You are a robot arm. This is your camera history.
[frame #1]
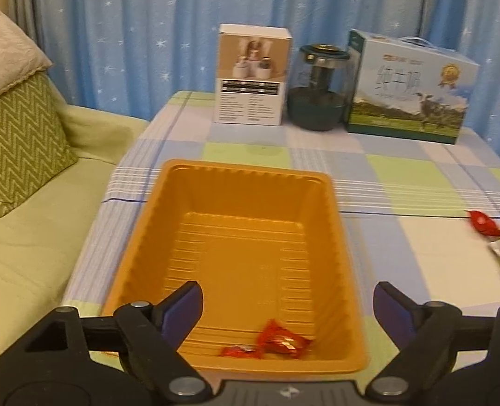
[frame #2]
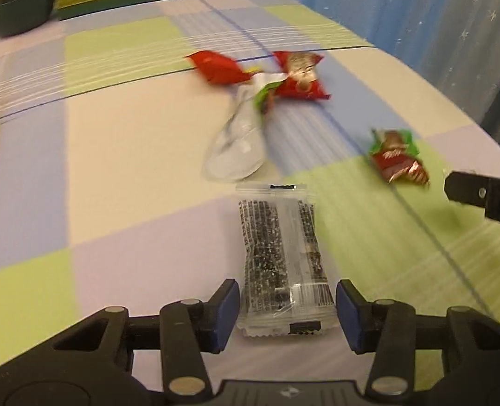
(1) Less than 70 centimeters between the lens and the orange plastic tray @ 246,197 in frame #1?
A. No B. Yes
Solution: B
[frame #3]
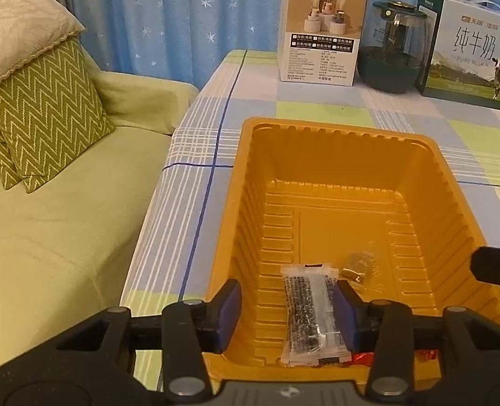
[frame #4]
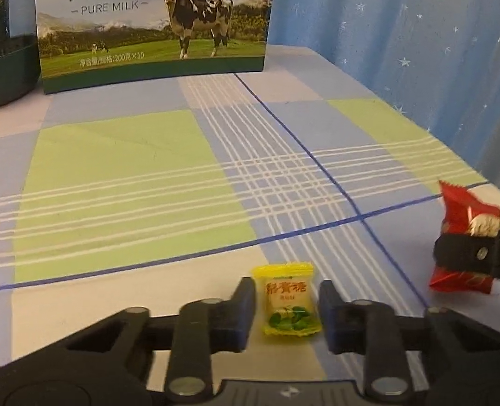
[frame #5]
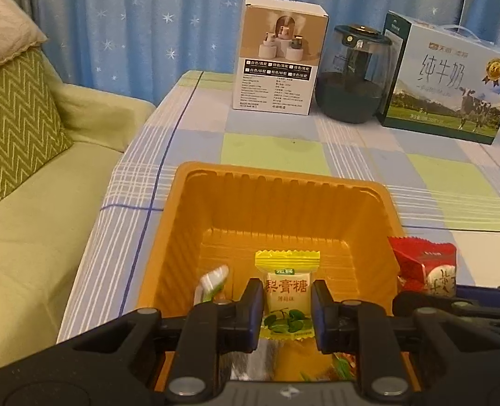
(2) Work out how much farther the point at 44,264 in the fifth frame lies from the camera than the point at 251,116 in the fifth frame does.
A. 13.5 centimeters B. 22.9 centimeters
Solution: A
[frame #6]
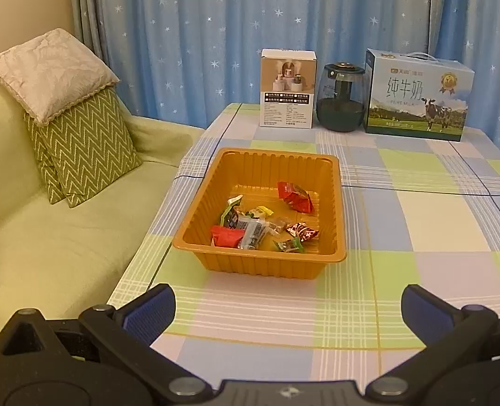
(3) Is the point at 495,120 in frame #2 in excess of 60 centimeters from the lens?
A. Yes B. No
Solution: A
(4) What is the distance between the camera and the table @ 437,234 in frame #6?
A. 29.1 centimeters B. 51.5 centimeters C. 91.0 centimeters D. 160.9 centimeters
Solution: B
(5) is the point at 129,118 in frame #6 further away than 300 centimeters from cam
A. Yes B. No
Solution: B
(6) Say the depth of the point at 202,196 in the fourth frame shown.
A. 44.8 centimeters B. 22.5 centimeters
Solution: B
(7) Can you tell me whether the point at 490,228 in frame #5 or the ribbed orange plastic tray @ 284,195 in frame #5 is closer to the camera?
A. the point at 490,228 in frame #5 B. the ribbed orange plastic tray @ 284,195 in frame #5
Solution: B
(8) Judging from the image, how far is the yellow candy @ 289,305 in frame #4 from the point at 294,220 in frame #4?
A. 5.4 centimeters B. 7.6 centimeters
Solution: B
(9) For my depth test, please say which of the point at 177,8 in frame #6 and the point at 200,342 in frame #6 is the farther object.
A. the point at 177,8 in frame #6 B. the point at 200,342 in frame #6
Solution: A
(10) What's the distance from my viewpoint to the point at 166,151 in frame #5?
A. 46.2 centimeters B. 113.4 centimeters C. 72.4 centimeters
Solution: A
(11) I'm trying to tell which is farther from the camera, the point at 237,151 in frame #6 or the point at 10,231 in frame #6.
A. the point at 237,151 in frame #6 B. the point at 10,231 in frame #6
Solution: B
